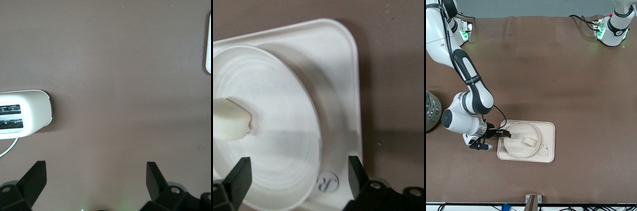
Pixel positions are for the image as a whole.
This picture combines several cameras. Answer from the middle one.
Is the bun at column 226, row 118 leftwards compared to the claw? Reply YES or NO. YES.
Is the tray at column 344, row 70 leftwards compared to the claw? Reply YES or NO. NO.
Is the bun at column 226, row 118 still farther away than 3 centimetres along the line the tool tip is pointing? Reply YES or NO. YES.
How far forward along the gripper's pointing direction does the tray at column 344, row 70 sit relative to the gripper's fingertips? ~2.9 centimetres.
